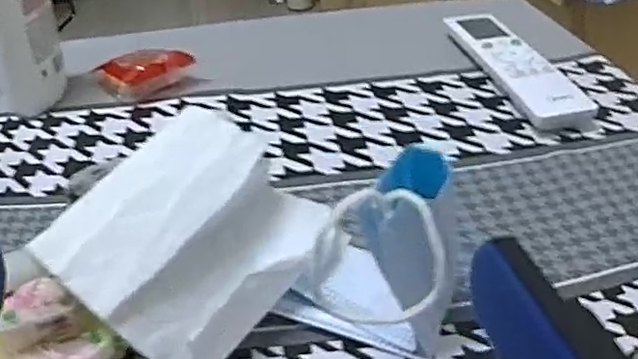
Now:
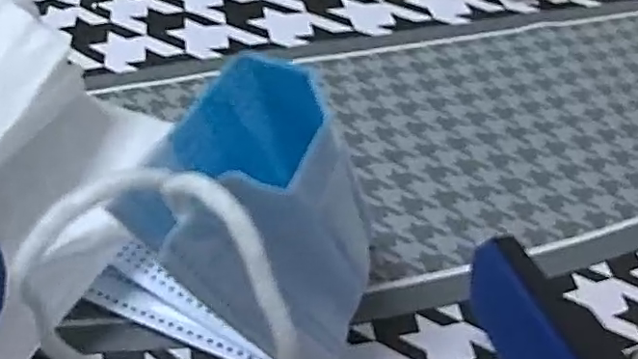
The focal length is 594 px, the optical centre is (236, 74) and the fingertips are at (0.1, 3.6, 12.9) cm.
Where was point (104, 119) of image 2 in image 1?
[278, 200]
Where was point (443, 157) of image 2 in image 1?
[494, 234]
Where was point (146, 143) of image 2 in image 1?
[314, 215]
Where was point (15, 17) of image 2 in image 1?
[229, 126]
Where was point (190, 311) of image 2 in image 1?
[345, 315]
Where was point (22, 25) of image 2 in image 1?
[234, 131]
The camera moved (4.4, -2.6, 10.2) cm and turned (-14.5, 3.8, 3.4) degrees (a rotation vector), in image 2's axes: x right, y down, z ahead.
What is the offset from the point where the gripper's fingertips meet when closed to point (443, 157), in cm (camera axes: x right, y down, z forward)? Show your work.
Match in image 1: (494, 234)
Lens distortion: too large to triangulate
Estimated depth ~ 18.7 cm
Right of the camera ~ 6.9 cm
Down from the camera ~ 2.8 cm
From the fingertips = (right, down, depth) - fingertips = (6.9, 2.8, 18.7) - (0.1, 3.6, 12.9) = (6.8, -0.8, 5.8) cm
Between the fingers? no
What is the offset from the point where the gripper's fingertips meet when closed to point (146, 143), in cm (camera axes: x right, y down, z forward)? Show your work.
Match in image 1: (314, 215)
Lens distortion: small
Without the rotation = (314, 215) rotated by (14.5, -3.8, -3.4) degrees = (276, 58)
Shift in x = 276 - 146 = 130 px
Pixels from centre = 276 - 236 = 40 px
Depth = (focal length * move right - pixels from centre * move ahead) / shift = (594 * 4.4 - 40 * 10.2) / 130 = (2613.6 - 408) / 130 = 2205.6 / 130 = 17.0 cm
Right of the camera = (x - centre x) * depth / focal length = (146 - 236) * 17.0 / 594 = -2.6 cm
Down from the camera = (y - centre y) * depth / focal length = (143 - 74) * 17.0 / 594 = 2.0 cm
From the fingertips = (right, down, depth) - fingertips = (-2.6, 2.0, 17.0) - (0.1, 3.6, 12.9) = (-2.7, -1.6, 4.1) cm
Between the fingers? no
